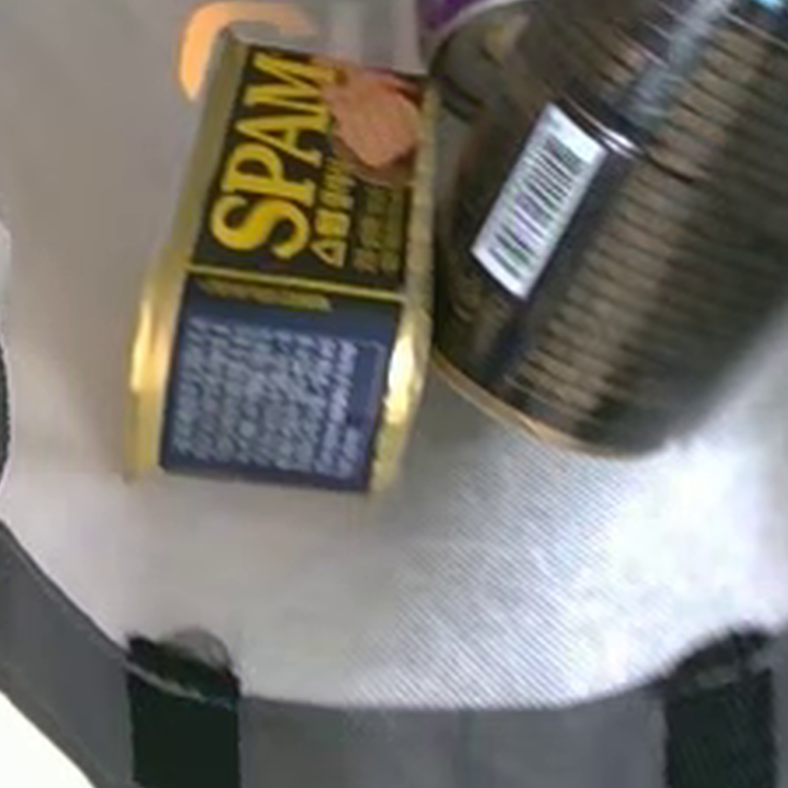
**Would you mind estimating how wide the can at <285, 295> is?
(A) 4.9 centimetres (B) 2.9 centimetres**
(A) 4.9 centimetres

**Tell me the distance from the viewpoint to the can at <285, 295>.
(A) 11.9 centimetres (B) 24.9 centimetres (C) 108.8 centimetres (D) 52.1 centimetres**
(B) 24.9 centimetres

